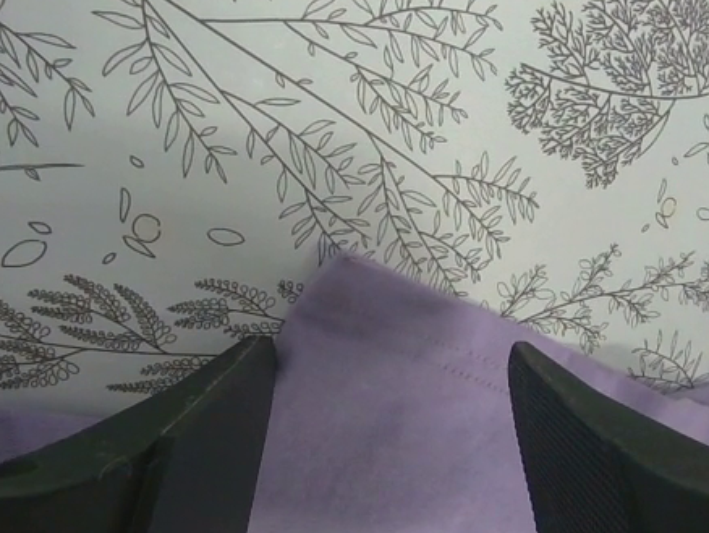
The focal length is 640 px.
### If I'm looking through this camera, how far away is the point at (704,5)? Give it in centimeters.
16.6 cm

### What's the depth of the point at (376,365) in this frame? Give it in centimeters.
16.3 cm

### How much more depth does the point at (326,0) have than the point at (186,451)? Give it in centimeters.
4.3 cm

